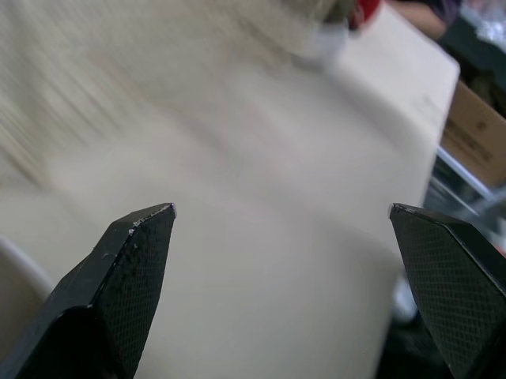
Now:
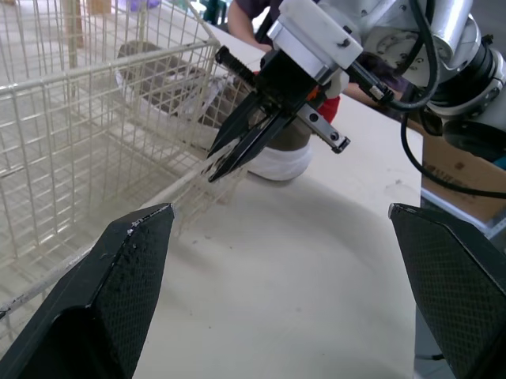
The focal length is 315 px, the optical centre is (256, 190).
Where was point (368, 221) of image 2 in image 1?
[390, 122]
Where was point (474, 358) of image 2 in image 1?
on the gripper
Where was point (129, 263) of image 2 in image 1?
on the gripper
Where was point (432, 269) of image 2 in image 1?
on the gripper
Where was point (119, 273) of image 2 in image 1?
on the gripper
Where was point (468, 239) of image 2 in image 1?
on the gripper
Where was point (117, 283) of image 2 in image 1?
on the gripper
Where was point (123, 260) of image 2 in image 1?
on the gripper
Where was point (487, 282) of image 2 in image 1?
on the gripper
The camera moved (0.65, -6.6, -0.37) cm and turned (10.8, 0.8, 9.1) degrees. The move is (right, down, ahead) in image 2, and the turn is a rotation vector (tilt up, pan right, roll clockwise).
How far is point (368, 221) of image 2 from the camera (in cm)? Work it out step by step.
Same point in image 1: (390, 122)
Lens distortion: small
With the camera's turn undone = (390, 122) rotated by (-10.8, -0.8, -9.1) degrees = (374, 163)
Disparity in y = 163 - 221 = -58 px
Pixels from centre = 163 - 190 = -27 px
Depth = (focal length * move down - pixels from centre * move ahead) / disparity = (315 * (-6.6) - (-27) * (-0.37)) / (-58) = (-2079 - 9.99) / (-58) = -2088.99 / (-58) = 36.0 cm
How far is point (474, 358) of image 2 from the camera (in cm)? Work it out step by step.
Same point in image 1: it moves with the camera, so can't triangulate
Estimated depth ≈ 6.4 cm
